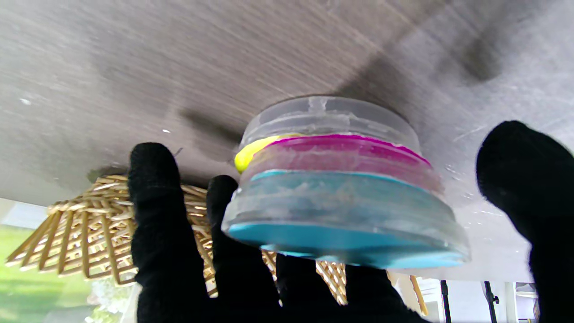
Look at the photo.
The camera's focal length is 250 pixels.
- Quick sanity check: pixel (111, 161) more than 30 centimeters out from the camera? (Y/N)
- N.
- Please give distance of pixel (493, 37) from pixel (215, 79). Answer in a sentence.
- The estimated distance from pixel (215, 79) to pixel (493, 37) is 9 centimeters.
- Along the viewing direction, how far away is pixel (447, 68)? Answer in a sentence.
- The distance between the lens and pixel (447, 68) is 8 centimeters.
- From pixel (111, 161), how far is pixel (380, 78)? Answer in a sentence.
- In the real scene, pixel (111, 161) and pixel (380, 78) are separated by 19 centimeters, point to point.
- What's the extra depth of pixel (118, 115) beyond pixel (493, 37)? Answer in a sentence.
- Depth-wise, pixel (118, 115) exceeds pixel (493, 37) by 5 centimeters.
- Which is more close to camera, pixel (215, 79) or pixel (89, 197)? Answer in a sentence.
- Comparing pixel (215, 79) and pixel (89, 197), the smaller distance from the camera belongs to pixel (215, 79).
